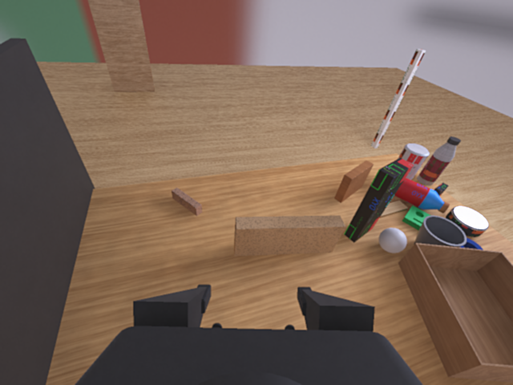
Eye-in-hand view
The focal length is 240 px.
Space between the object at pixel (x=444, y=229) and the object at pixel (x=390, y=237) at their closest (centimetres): 4
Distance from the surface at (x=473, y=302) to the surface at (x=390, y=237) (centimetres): 19
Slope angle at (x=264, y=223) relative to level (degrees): 0
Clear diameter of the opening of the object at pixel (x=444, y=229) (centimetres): 8
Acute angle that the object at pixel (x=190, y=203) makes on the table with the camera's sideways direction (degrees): 37
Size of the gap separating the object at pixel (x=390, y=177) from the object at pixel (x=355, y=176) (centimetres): 7
